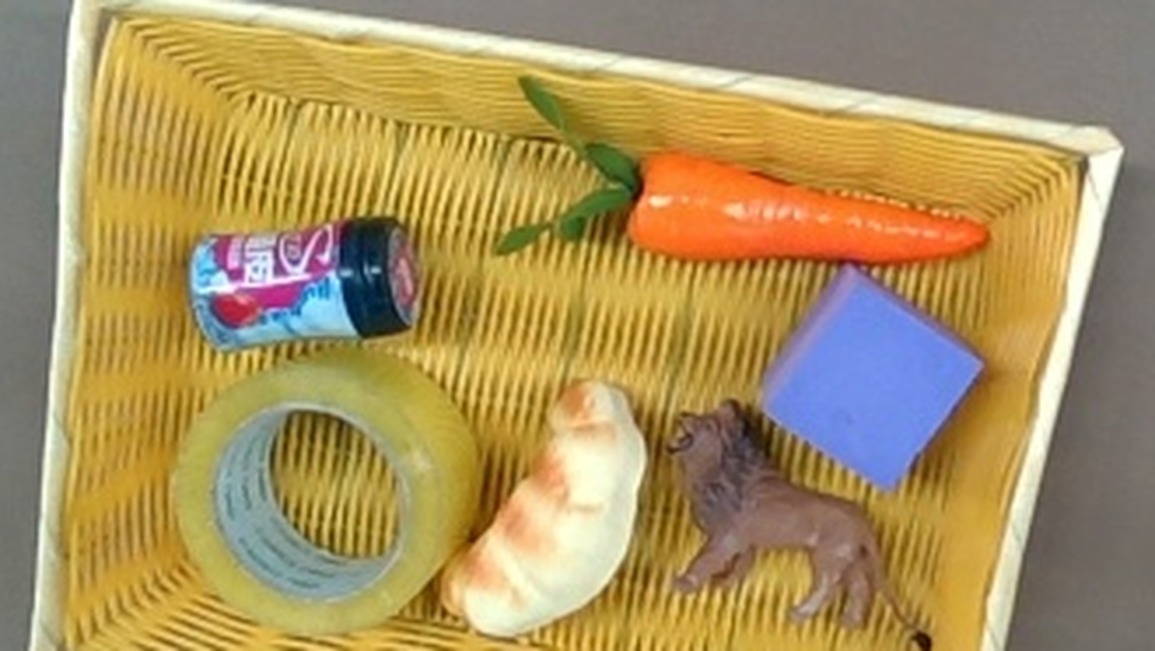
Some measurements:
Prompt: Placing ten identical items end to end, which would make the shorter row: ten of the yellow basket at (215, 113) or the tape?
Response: the tape

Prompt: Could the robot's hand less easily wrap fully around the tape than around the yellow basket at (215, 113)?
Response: no

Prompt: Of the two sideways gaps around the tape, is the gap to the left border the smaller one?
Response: yes

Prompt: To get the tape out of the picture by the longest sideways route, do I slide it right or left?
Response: right

